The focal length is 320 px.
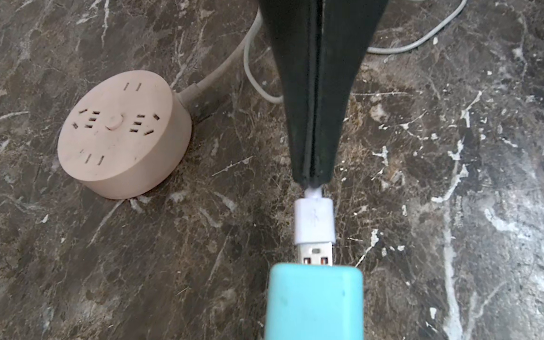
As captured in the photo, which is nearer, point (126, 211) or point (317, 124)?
point (317, 124)

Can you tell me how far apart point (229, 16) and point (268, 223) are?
222 millimetres

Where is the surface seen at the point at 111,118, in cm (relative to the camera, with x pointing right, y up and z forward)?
(-12.5, 3.6, 27.4)

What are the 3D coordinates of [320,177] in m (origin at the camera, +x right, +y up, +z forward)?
(0.017, -0.003, 0.110)

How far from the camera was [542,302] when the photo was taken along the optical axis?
0.148m

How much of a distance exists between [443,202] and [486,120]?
0.066 metres

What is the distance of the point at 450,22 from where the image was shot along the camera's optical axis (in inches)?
10.23

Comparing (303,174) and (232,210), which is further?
(232,210)

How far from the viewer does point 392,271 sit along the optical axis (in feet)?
0.590

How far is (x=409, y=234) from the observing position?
0.615ft

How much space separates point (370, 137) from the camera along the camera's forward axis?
0.230 meters

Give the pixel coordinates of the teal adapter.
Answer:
(313, 321)

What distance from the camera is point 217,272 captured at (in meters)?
0.215

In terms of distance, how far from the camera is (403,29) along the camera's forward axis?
27.1cm

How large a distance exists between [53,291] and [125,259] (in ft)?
0.193

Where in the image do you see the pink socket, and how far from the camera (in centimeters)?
[123, 133], 26.3 centimeters

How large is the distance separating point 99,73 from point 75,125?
0.100 m

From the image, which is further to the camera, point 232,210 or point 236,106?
point 236,106

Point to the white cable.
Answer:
(398, 49)

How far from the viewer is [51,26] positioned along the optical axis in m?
0.442
